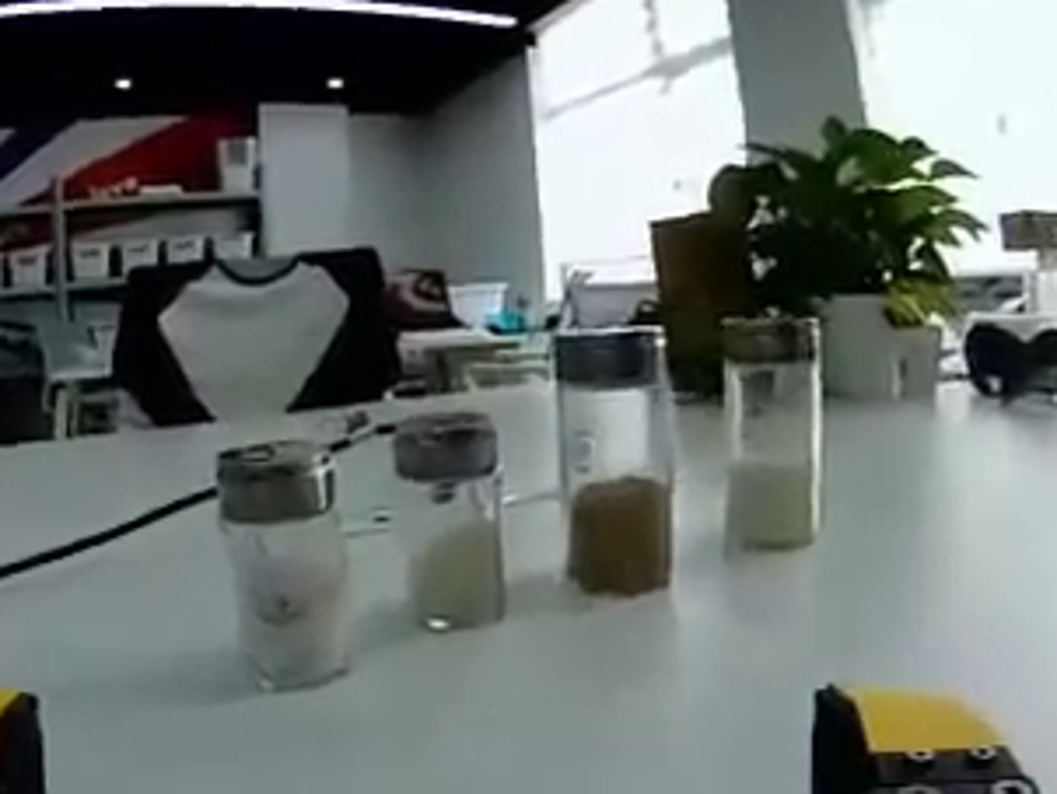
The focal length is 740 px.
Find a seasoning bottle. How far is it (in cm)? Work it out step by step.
Pixel: (614, 414)
Edges: (560, 464), (675, 458)
Size in the image = sqrt((675 - 560)^2 + (464 - 458)^2) = 115 px
Actual size: about 5.4 cm
Depth = focal length * actual size / size in the image = 740 * 5.4 / 115 = 34.7 cm
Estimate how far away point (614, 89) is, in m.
3.624
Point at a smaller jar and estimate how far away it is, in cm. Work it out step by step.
Pixel: (281, 487)
Edges: (235, 572), (346, 557)
Size in the image = sqrt((346 - 235)^2 + (572 - 557)^2) = 112 px
Actual size: about 4.1 cm
Depth = focal length * actual size / size in the image = 740 * 4.1 / 112 = 27.1 cm
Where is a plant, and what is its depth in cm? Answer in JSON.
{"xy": [855, 215], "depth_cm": 80.6}
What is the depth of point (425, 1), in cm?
373.4
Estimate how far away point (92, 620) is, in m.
0.316
